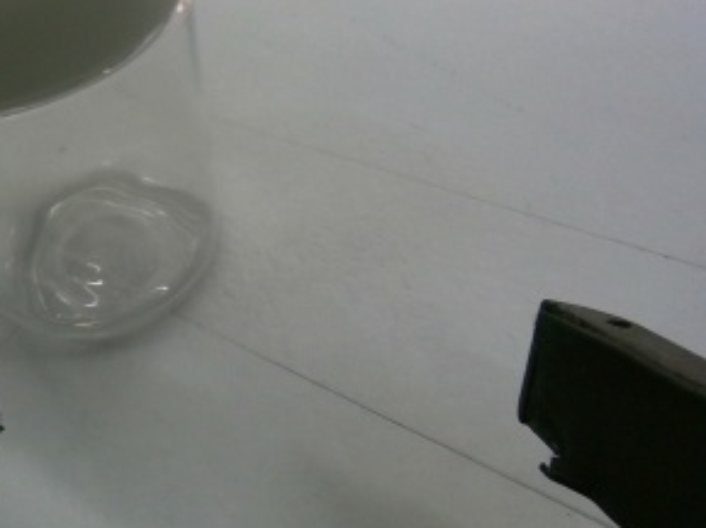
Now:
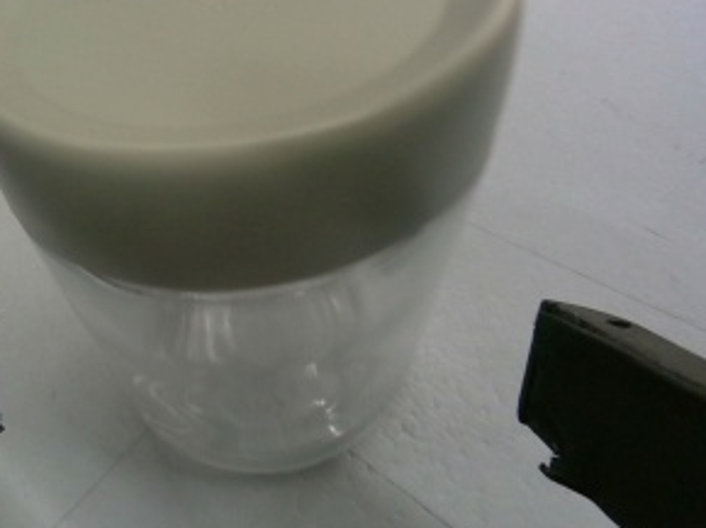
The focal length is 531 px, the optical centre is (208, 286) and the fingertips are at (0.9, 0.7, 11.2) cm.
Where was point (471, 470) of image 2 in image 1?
[277, 314]
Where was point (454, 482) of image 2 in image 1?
[262, 324]
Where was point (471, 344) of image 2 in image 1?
[279, 224]
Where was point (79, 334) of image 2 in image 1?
out of view
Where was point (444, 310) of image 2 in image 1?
[246, 196]
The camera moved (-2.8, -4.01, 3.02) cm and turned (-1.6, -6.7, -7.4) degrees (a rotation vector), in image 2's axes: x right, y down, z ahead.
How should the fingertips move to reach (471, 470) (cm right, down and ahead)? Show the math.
Same point in image 1: (277, 314)
Lens distortion: small
With the camera's turn undone = (277, 314) rotated by (1.6, 6.7, 7.4) degrees = (338, 313)
Parallax in y = 313 - 470 = -157 px
Pixels from centre = 313 - 286 = 27 px
Depth = (focal length * move down - pixels from centre * move ahead) / parallax = (531 * (-4.01) - 27 * 3.02) / (-157) = (-2129.31 - 81.54) / (-157) = -2210.85 / (-157) = 14.1 cm
Right of the camera = (x - centre x) * depth / focal length = (471 - 208) * 14.1 / 531 = 7.0 cm
Down from the camera = (y - centre y) * depth / focal length = (470 - 286) * 14.1 / 531 = 4.9 cm
Offset = (right, down, depth) - fingertips = (7.0, 4.9, 14.1) - (0.9, 0.7, 11.2) = (6.1, 4.2, 2.9) cm
Between the fingers? no
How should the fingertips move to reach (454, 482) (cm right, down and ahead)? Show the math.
Same point in image 1: (262, 324)
Lens distortion: small
With the camera's turn undone = (262, 324) rotated by (1.6, 6.7, 7.4) degrees = (321, 321)
Parallax in y = 321 - 482 = -161 px
Pixels from centre = 321 - 286 = 35 px
Depth = (focal length * move down - pixels from centre * move ahead) / parallax = (531 * (-4.01) - 35 * 3.02) / (-161) = (-2129.31 - 105.7) / (-161) = -2235.01 / (-161) = 13.9 cm
Right of the camera = (x - centre x) * depth / focal length = (454 - 208) * 13.9 / 531 = 6.4 cm
Down from the camera = (y - centre y) * depth / focal length = (482 - 286) * 13.9 / 531 = 5.1 cm
Offset = (right, down, depth) - fingertips = (6.4, 5.1, 13.9) - (0.9, 0.7, 11.2) = (5.5, 4.4, 2.7) cm
Between the fingers? no
